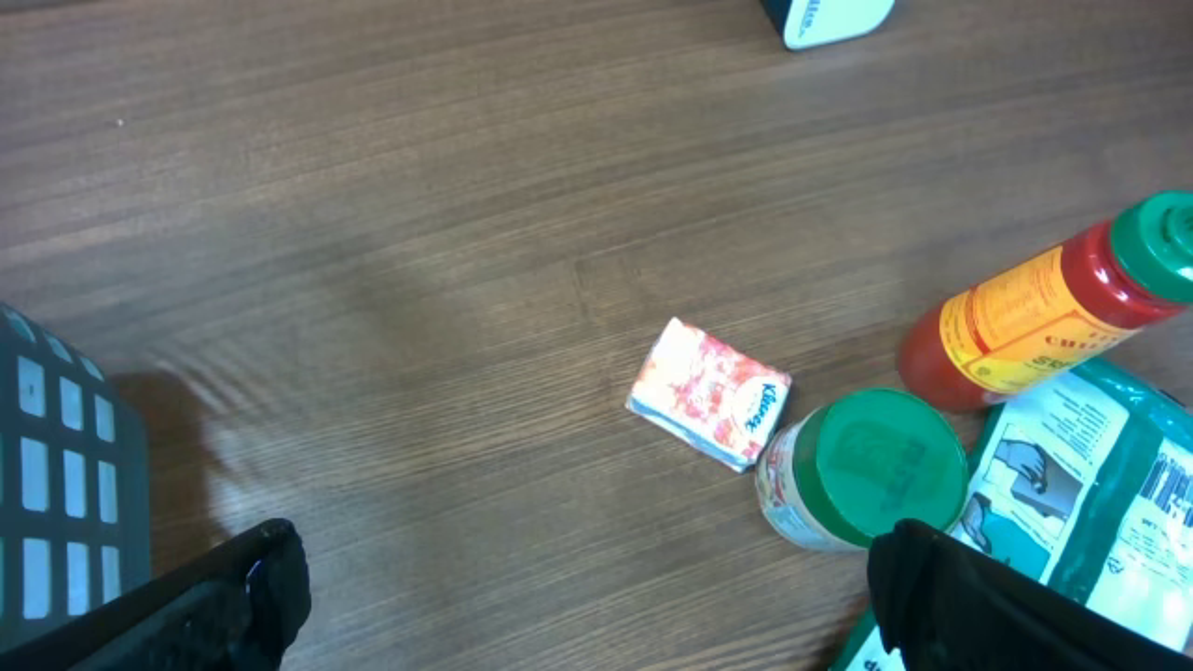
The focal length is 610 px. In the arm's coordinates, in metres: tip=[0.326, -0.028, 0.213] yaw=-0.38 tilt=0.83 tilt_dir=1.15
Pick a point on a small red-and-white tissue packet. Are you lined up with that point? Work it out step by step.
Small red-and-white tissue packet: at (705, 392)
Spot straight below the gripper: (574, 567)
Error right in the image: about 0.065 m
Error up in the image: about 0.086 m
Image right, in the arm's axes = (cos(yaw), sin(yaw)) = (cos(-0.38), sin(-0.38)) = (0.929, -0.371)
Image up, in the arm's axes = (-sin(yaw), cos(yaw)) = (0.371, 0.929)
Move = error right * image right + error up * image up = 0.065 * (0.929, -0.371) + 0.086 * (0.371, 0.929) = (0.092, 0.056) m
New position = tip + move = (0.326, -0.028) + (0.092, 0.056) = (0.418, 0.028) m
Distance to move = sqrt(0.092^2 + 0.056^2) = 0.108 m
Lined up (within 0.02 m)? 0.108 >= 0.02, so no
